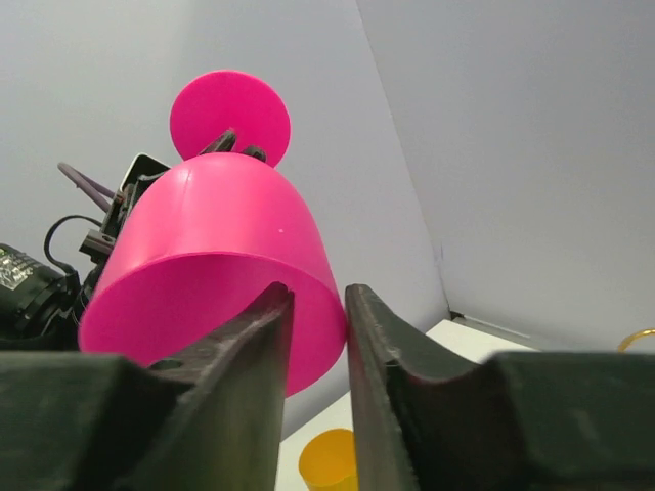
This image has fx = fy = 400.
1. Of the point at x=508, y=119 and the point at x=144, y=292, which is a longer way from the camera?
the point at x=508, y=119
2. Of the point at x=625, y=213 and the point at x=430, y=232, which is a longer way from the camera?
the point at x=430, y=232
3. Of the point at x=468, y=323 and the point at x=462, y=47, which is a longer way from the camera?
the point at x=468, y=323
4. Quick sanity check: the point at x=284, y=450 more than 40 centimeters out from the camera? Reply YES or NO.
YES
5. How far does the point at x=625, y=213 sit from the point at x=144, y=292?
about 66.6 centimeters
